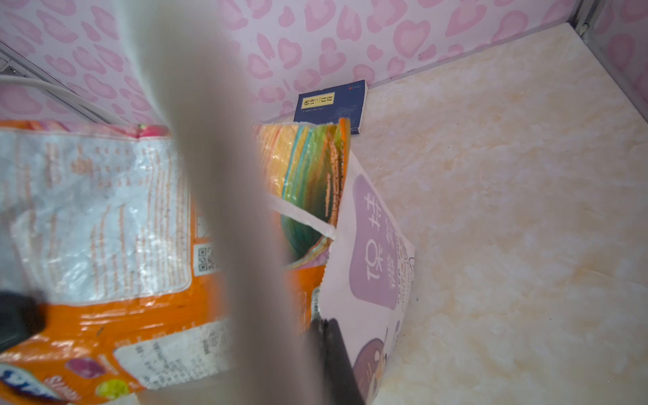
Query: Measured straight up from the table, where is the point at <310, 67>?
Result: Its height is 0.077 m.
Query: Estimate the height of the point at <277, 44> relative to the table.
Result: Its height is 0.148 m.
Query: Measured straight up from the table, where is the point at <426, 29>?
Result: Its height is 0.060 m.
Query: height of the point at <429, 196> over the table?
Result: Its height is 0.000 m.
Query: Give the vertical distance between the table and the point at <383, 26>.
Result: Its height is 0.095 m.
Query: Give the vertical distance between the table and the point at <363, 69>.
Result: Its height is 0.026 m.
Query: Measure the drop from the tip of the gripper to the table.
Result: I'd estimate 0.272 m.
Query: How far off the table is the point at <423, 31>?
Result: Its height is 0.056 m.
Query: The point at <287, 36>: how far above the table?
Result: It's 0.152 m up.
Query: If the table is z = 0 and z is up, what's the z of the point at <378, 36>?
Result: It's 0.081 m up.
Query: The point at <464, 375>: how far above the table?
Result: Its height is 0.000 m.
